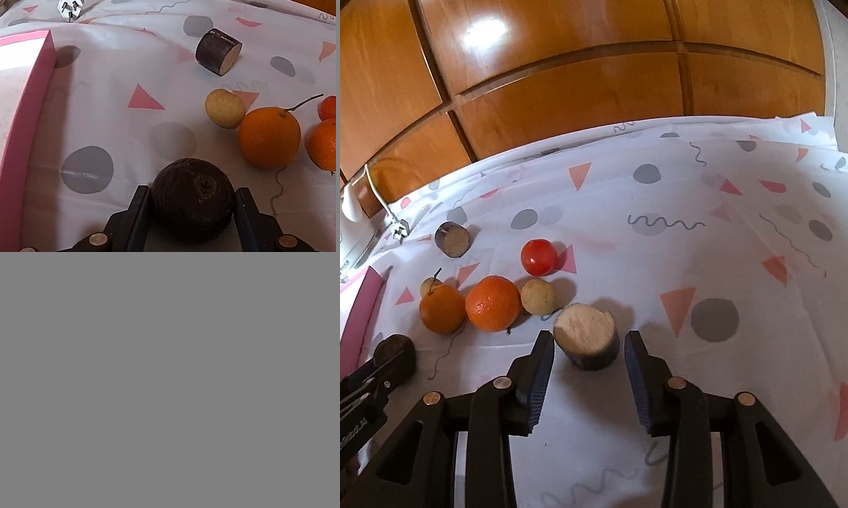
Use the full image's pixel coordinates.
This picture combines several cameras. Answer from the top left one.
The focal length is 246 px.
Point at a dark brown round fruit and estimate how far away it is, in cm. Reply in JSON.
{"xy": [194, 218], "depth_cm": 10.0}
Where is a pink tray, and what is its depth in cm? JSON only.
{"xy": [24, 126], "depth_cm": 11.3}
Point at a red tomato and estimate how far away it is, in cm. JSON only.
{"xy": [334, 108], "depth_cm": 18.3}
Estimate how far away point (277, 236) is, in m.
0.080
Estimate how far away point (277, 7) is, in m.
0.350
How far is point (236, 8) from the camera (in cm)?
31.7
